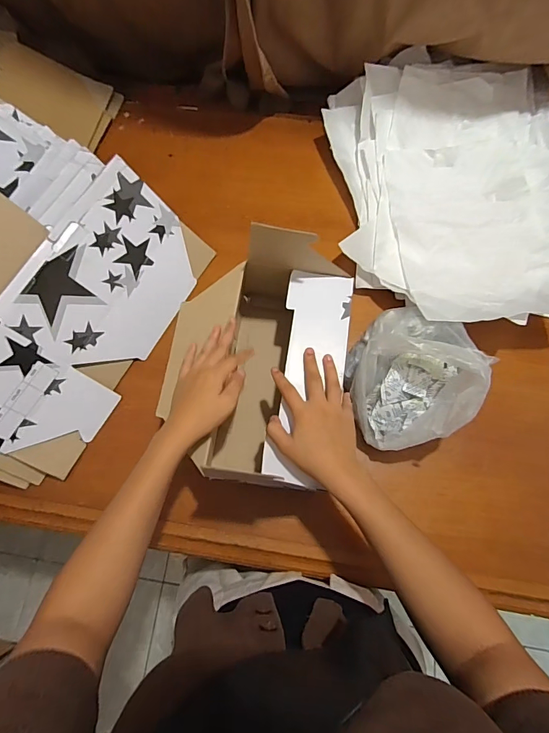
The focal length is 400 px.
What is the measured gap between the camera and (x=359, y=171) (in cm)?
67.5

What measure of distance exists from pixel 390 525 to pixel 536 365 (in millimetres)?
386

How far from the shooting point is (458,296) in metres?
0.57

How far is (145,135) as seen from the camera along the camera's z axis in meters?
0.73

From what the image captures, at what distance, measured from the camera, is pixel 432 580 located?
0.36m

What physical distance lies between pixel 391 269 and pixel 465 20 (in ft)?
1.15

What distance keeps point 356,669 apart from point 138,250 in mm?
556

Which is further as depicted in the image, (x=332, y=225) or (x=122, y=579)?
(x=332, y=225)

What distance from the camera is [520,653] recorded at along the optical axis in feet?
1.08

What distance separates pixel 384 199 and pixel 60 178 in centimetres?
48.5

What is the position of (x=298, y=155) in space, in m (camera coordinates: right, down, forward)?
(0.041, -0.378, 0.708)

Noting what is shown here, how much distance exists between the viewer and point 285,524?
532 millimetres

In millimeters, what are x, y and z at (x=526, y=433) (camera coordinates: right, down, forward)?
(352, 94, 566)

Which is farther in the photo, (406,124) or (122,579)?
(406,124)

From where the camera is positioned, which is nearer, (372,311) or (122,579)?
(122,579)

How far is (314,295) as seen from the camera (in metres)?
0.53

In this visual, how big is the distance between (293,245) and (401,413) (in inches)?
10.21

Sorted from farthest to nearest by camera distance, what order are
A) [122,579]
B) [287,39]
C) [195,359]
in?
1. [287,39]
2. [195,359]
3. [122,579]

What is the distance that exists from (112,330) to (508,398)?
58.1cm

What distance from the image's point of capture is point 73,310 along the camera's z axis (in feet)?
1.76

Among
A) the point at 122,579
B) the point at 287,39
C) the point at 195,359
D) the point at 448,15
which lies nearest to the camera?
the point at 122,579

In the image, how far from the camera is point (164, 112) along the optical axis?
76.1 cm

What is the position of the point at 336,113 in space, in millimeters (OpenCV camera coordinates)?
(106, -435, 682)
